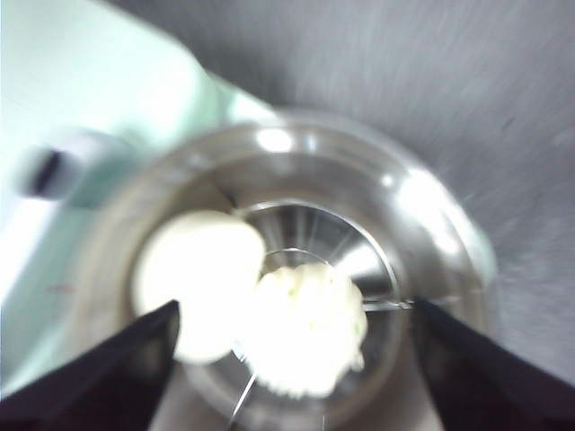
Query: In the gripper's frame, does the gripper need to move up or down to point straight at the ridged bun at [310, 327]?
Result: Down.
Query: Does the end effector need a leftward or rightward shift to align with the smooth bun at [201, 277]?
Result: Left.
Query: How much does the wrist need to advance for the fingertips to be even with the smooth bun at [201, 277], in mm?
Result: 34 millimetres.
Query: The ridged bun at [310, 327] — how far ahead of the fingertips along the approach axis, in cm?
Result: 3.0 centimetres.
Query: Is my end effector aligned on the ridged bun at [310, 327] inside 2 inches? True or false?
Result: True.
